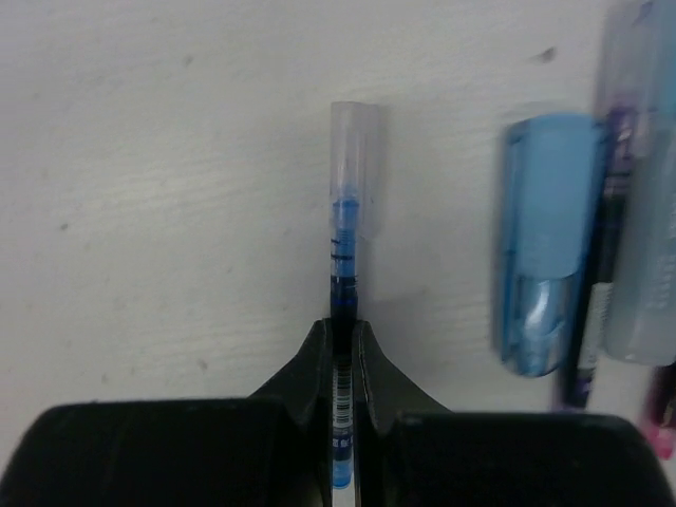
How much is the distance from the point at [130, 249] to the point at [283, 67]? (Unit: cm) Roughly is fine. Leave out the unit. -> 9
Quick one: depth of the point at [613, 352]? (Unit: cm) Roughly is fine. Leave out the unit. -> 13
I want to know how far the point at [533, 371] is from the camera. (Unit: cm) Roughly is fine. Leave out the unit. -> 14
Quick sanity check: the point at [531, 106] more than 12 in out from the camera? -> no
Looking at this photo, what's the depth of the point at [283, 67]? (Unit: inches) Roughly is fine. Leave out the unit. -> 5
